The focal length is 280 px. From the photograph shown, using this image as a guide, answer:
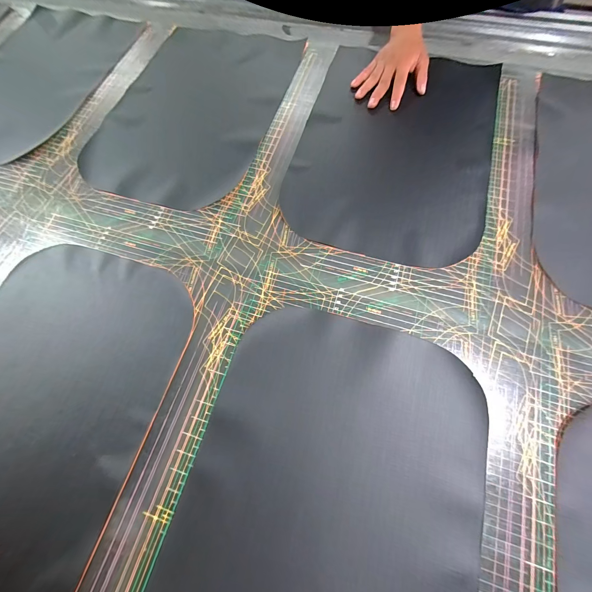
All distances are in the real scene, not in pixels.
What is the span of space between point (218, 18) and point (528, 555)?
106.2 cm

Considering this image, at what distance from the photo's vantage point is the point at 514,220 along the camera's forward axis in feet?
1.416

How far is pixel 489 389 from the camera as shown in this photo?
34.8 centimetres

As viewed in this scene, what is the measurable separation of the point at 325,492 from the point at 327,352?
159 mm

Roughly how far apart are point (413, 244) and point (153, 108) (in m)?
0.560

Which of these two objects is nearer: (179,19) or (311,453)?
(311,453)

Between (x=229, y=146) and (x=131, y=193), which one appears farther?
(x=229, y=146)

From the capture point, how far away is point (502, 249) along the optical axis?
0.415m

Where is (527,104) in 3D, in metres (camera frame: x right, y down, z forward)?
(0.422, -0.349, 0.513)

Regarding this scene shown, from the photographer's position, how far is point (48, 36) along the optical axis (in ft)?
2.028

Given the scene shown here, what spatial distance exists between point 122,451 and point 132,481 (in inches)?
1.46

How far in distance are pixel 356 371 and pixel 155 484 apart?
0.279m

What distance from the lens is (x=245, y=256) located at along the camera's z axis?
436mm

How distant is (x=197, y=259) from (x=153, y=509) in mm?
323

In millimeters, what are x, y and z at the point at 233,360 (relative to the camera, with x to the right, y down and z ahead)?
(-84, 88, 379)

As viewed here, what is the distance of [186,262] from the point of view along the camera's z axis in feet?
1.427

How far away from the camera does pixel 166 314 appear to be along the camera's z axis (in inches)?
16.01

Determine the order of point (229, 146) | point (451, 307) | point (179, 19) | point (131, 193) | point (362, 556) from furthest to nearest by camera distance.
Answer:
1. point (179, 19)
2. point (229, 146)
3. point (131, 193)
4. point (451, 307)
5. point (362, 556)

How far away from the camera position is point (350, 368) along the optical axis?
1.207 ft

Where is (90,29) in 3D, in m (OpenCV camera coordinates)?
(-0.464, -0.601, 0.635)

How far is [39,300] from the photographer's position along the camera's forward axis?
0.424m

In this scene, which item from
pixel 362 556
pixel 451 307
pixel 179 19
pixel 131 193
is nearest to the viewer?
pixel 362 556

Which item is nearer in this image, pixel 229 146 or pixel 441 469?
pixel 441 469
